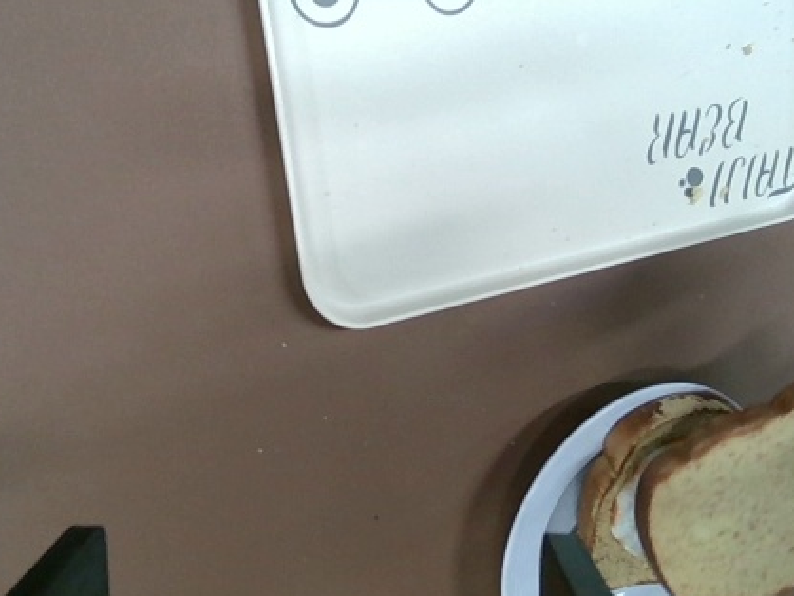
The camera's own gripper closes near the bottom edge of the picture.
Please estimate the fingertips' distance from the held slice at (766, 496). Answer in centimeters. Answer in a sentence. It measures 34.7 centimeters.
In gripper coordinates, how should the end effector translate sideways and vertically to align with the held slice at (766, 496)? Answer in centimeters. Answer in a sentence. You'd move 23.3 centimeters to the right and 7.4 centimeters down.
